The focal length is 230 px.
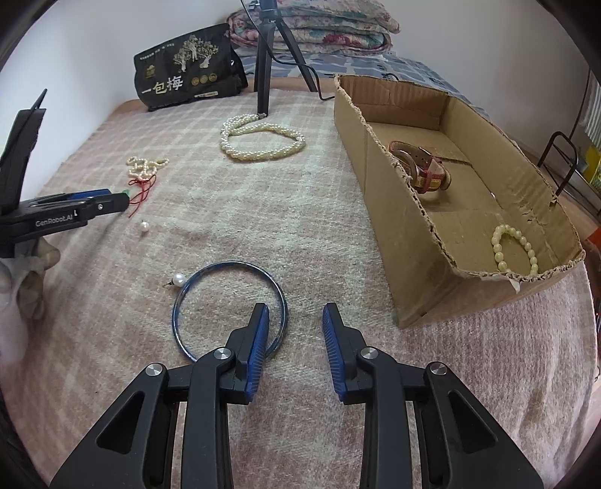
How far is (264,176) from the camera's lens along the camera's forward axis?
19.2 cm

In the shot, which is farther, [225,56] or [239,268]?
[225,56]

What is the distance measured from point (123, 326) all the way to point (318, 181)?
18.5cm

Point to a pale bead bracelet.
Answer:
[515, 250]

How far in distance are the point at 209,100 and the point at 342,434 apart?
0.473 meters

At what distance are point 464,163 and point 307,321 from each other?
0.248 meters

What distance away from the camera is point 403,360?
0.345ft

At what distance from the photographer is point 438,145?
21.8 centimetres

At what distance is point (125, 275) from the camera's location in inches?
5.54

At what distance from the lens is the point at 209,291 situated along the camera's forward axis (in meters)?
0.133

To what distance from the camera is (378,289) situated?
0.425ft

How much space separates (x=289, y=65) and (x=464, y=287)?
73.9cm

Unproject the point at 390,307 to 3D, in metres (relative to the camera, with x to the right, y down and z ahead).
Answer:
(0.054, 0.033, 0.123)

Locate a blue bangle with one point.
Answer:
(229,310)

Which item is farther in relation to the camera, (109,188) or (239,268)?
(109,188)

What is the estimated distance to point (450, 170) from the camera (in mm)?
191

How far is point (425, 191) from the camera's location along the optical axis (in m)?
0.160

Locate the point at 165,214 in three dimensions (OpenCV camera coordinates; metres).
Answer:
(-0.111, -0.030, 0.173)

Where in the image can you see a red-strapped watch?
(423, 169)

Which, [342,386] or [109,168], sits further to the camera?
[109,168]
